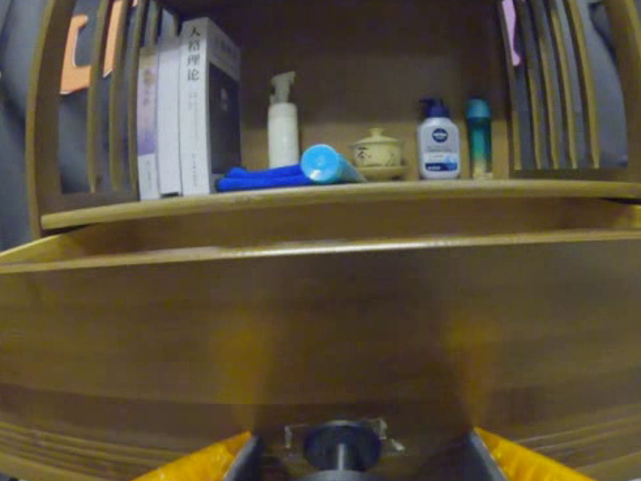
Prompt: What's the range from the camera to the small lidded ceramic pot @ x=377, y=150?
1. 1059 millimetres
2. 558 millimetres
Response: 2

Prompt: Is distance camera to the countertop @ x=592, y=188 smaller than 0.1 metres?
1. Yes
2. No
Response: 2

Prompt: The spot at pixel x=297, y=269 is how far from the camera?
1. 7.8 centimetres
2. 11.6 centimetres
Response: 2

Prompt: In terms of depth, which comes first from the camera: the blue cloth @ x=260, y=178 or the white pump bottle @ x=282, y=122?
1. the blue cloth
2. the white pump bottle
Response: 1

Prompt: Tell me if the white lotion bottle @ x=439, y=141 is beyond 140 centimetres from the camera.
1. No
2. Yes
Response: 1

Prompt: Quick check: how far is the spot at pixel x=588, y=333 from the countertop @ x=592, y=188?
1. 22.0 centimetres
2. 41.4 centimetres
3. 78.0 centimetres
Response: 1

